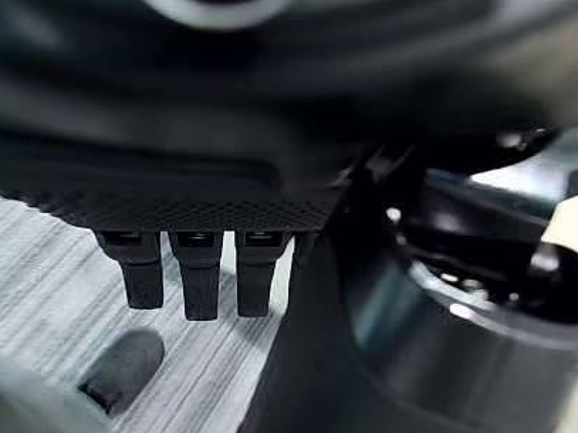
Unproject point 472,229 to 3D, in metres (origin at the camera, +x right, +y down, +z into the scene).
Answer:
(0.026, 0.002, 0.064)

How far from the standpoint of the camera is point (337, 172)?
2.69 inches

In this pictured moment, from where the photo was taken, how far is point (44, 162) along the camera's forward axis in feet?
0.192

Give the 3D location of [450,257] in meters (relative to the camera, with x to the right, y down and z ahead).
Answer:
(0.023, 0.006, 0.065)

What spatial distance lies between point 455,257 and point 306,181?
2.5cm

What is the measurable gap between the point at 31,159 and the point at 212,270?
0.310ft

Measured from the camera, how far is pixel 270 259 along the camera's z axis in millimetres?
138

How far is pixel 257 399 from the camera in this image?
0.077 meters

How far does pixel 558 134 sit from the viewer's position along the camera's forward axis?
67 millimetres

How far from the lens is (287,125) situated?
0.057m

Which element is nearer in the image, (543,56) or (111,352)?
(543,56)

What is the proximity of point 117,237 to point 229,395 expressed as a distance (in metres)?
0.522

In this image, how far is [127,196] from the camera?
0.227ft

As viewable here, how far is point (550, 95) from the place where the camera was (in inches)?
2.33

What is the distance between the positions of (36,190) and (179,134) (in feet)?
0.094

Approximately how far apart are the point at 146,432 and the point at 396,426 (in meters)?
0.564

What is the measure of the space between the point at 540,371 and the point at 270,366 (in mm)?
40

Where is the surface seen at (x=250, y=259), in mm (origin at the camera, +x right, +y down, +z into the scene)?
(-13, 14, 139)

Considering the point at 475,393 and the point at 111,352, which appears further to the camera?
the point at 111,352

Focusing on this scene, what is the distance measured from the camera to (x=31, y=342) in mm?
512
